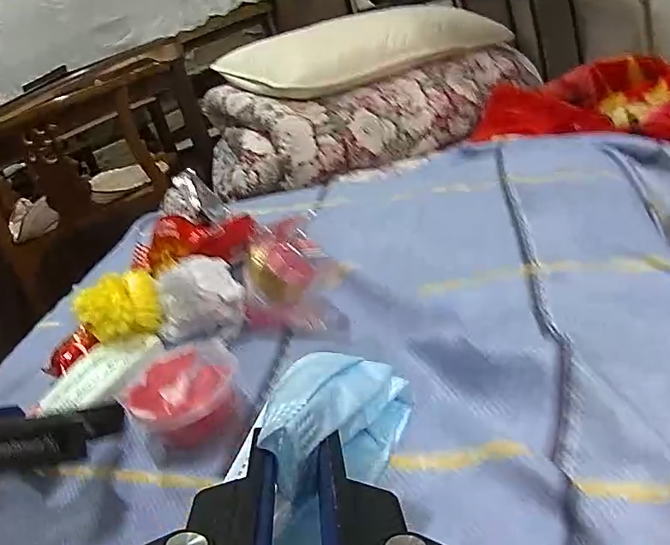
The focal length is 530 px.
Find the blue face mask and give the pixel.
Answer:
[337,407]

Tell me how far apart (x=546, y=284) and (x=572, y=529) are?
0.502ft

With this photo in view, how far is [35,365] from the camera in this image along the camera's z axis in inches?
13.87

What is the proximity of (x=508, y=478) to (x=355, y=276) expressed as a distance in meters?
0.167

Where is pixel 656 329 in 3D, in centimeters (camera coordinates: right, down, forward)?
(15.6, 2.4, 22.0)

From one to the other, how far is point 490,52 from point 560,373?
1.247 metres

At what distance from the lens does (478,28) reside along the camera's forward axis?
1231 millimetres

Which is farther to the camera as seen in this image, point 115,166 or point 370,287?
point 115,166

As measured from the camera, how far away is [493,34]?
4.080ft

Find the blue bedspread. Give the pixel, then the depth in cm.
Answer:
[550, 286], 27.4 cm

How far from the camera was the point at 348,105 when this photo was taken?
42.11 inches

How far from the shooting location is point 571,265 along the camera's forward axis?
0.285m

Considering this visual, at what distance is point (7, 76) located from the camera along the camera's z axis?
245.2cm

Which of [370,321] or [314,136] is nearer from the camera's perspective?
[370,321]

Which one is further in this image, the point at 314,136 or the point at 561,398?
the point at 314,136

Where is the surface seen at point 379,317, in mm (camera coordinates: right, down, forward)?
(24, 24, 287)

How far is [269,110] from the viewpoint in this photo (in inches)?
40.92

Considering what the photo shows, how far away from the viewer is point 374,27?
116.7cm

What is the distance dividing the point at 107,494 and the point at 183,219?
0.192m
